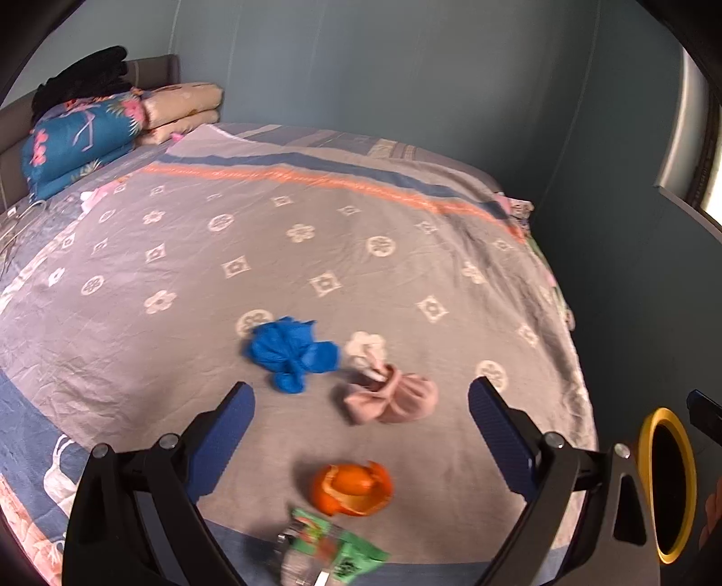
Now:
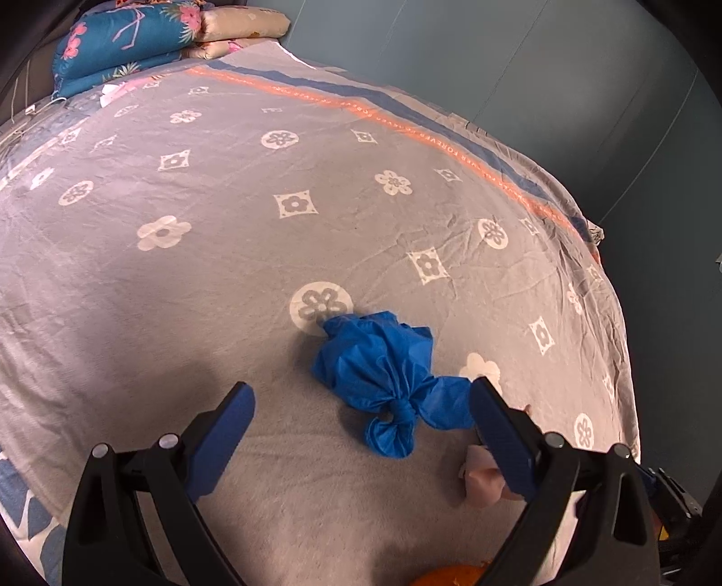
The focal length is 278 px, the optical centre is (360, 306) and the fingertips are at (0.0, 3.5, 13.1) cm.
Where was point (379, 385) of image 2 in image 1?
[277, 353]
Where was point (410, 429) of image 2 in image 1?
[300, 375]
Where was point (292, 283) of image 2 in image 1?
[236, 315]
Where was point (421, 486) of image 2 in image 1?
[316, 410]
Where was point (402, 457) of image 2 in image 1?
[299, 392]
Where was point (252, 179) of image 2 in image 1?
[207, 256]
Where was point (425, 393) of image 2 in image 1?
[305, 353]
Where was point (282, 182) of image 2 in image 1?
[225, 254]
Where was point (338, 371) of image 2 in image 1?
[255, 349]
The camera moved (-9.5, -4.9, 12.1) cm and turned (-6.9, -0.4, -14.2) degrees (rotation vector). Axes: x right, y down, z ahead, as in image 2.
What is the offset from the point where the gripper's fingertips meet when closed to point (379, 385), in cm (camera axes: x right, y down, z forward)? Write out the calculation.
In image 1: (277, 353)
Lens distortion: too large to triangulate
Estimated depth: about 14.3 cm
Right of the camera = (x - centre x) * depth / focal length = (379 - 360) * 14.3 / 278 = 1.0 cm
Down from the camera = (y - centre y) * depth / focal length = (385 - 306) * 14.3 / 278 = 4.1 cm
Offset = (right, down, depth) - fingertips = (1.0, 4.1, 14.3) - (0.0, 3.5, 13.1) = (1.0, 0.6, 1.2) cm
Would closing now pinch that exact spot? maybe
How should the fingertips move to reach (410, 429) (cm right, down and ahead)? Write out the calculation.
In image 1: (300, 375)
Lens distortion: too large to triangulate
Estimated depth: about 13.8 cm
Right of the camera: about 2.7 cm
Down from the camera: about 6.6 cm
Offset = (right, down, depth) - fingertips = (2.7, 6.6, 13.8) - (0.0, 3.5, 13.1) = (2.7, 3.1, 0.7) cm
Would closing now pinch that exact spot? no
